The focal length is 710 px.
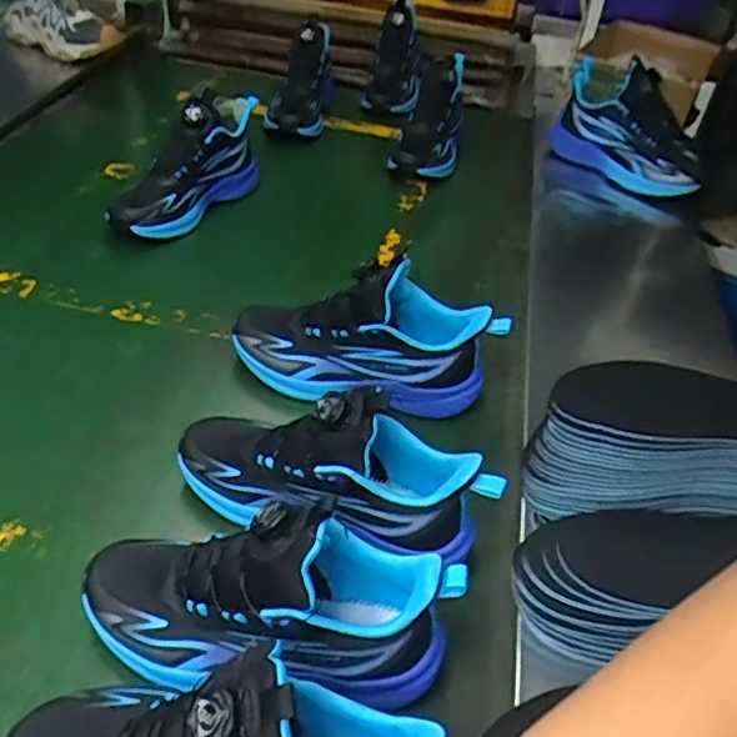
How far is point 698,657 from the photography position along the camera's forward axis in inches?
10.16

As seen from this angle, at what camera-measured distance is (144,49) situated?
1334mm

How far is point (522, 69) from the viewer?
4.167 feet

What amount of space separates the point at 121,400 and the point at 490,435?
0.35m

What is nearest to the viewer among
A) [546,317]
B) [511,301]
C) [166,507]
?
[166,507]

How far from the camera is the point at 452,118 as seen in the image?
3.448 feet

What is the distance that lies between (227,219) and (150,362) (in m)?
0.30

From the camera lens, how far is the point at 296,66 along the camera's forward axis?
1.10 metres

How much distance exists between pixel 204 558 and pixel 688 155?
2.869 ft

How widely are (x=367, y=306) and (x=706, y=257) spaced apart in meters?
0.75

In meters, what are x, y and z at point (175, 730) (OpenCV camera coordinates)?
(-0.102, 0.191, 0.377)

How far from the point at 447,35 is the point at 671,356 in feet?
2.48

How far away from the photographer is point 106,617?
487mm

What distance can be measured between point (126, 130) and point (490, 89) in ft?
2.42

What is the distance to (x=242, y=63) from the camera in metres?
1.34

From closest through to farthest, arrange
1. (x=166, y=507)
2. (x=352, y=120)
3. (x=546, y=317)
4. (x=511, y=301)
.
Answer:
(x=166, y=507)
(x=511, y=301)
(x=352, y=120)
(x=546, y=317)

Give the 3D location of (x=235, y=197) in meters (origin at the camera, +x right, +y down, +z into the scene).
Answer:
(-0.179, -0.229, 0.958)

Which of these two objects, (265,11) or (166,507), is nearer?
(166,507)

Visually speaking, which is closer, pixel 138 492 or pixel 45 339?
pixel 138 492

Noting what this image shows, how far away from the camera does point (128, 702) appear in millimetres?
436

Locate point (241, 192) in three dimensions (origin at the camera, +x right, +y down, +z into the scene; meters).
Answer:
(-0.170, -0.236, 0.958)

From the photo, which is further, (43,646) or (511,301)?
(511,301)

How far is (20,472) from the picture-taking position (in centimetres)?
60.8
